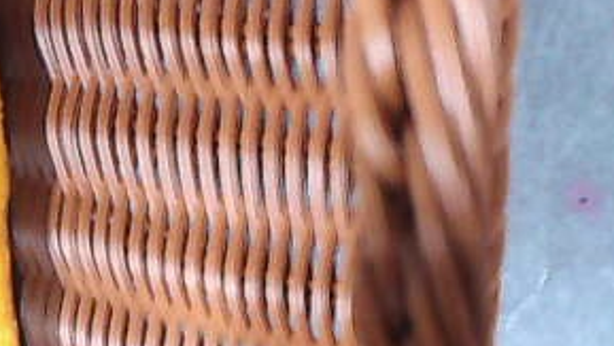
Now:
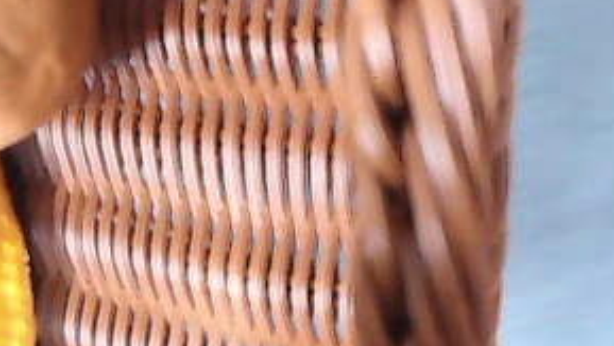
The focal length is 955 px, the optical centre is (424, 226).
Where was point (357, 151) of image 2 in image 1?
moved
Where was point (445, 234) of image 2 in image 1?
moved
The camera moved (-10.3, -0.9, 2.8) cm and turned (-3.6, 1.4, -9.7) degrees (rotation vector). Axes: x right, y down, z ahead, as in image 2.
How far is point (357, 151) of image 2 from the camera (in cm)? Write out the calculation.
Match in image 1: it moved, so can't triangulate
Estimated depth ~ 9.4 cm
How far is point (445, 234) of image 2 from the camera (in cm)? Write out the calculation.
Match in image 1: it moved, so can't triangulate
Estimated depth ~ 9.1 cm
